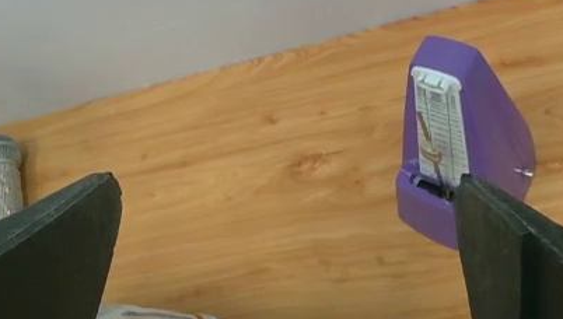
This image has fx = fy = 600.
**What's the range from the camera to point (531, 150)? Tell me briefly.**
Depth: 488 millimetres.

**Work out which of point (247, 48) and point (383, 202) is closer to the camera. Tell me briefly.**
Point (383, 202), I think.

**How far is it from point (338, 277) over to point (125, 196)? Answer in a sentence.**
The distance is about 258 millimetres.

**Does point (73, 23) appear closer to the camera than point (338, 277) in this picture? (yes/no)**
no

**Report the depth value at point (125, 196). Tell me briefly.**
658 millimetres, roughly.

